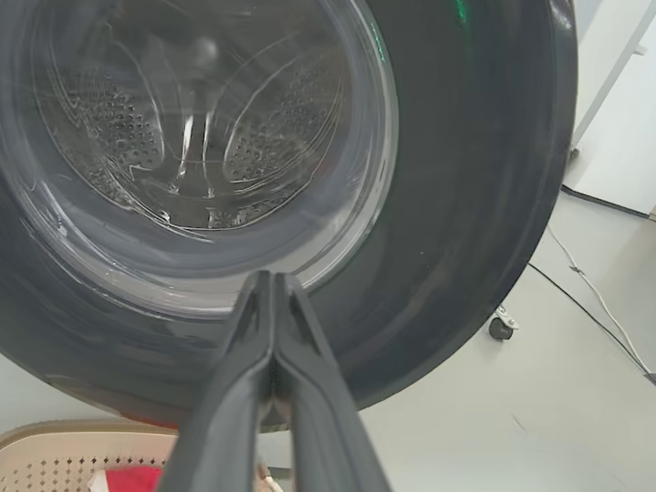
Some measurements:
Input: Please estimate how far the point at (509,201) lies from the point at (297,39). (in centimeters) Format: JSON
Output: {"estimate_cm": 18.2}
Input: Can you see whether the point at (417,460) or the point at (119,253) is farther from the camera? Format: JSON
Output: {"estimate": "point at (417,460)"}
Input: In terms of distance to the camera, which is greater: the point at (407,412) or the point at (297,39)? Format: JSON
Output: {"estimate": "point at (407,412)"}
Input: how far away is the point at (407,412) from the point at (417,460)
(in centimeters) Format: JSON
Output: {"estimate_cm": 9.6}
Input: Tell me the distance from the camera to the point at (154,210). (in centimeters) Format: JSON
Output: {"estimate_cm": 36.0}
